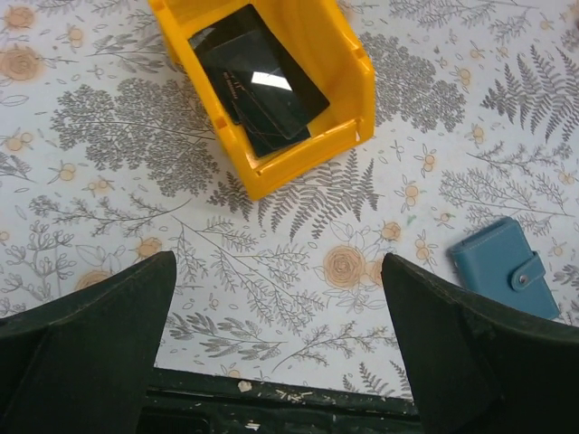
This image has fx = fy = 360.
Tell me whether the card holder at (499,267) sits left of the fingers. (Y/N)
N.
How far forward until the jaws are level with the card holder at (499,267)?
0.097 meters.
